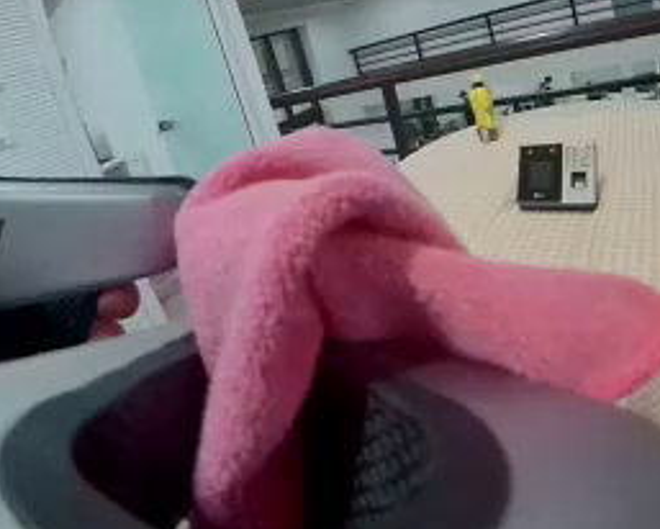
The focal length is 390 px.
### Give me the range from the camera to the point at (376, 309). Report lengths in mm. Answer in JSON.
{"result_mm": 94}

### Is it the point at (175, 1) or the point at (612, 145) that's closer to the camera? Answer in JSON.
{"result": "point at (612, 145)"}

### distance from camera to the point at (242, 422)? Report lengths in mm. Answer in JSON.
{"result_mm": 88}

